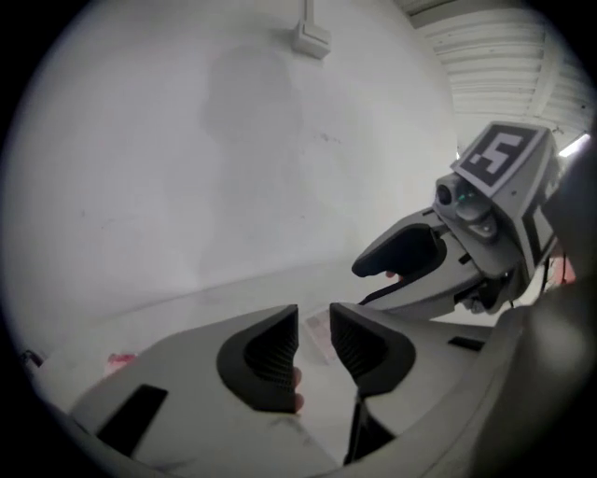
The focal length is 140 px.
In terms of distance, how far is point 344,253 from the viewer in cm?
41.3

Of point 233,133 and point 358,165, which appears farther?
point 358,165

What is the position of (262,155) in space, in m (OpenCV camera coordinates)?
(-0.078, -0.153, 0.240)

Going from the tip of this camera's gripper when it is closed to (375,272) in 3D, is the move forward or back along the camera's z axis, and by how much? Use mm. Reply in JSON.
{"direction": "forward", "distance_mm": 48}

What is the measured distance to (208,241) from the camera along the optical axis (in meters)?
0.238

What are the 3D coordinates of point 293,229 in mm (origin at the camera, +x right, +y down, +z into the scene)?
(-24, -15, 319)

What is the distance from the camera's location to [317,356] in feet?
0.504

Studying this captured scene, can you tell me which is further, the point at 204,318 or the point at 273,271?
the point at 273,271

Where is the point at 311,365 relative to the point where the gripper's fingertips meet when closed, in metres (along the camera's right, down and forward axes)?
(0.001, 0.112, 0.031)

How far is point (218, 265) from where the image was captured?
259 millimetres

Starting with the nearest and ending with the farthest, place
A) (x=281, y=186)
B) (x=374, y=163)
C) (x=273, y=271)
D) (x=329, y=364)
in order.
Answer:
(x=329, y=364)
(x=281, y=186)
(x=273, y=271)
(x=374, y=163)

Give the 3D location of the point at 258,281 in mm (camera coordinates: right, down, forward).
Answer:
(-101, 103, 298)

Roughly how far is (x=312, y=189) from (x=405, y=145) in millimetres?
475

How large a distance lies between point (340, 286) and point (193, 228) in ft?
1.037

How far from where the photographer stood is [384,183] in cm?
42.1

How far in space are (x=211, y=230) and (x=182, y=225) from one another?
0.178 feet

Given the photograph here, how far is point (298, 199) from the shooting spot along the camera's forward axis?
0.303 metres

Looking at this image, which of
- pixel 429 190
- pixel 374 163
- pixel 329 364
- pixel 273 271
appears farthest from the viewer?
pixel 429 190

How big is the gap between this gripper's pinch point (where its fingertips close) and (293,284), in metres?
0.195

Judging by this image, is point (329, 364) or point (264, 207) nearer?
point (329, 364)

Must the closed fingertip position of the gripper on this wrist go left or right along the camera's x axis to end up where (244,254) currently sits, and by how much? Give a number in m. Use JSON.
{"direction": "left", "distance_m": 0.132}

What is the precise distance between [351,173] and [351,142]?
0.272 feet

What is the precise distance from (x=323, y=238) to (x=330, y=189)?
125 mm

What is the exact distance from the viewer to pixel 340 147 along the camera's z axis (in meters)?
0.310

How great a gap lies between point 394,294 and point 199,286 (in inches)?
13.14

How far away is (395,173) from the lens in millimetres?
437

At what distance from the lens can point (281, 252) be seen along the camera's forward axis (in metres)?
0.322
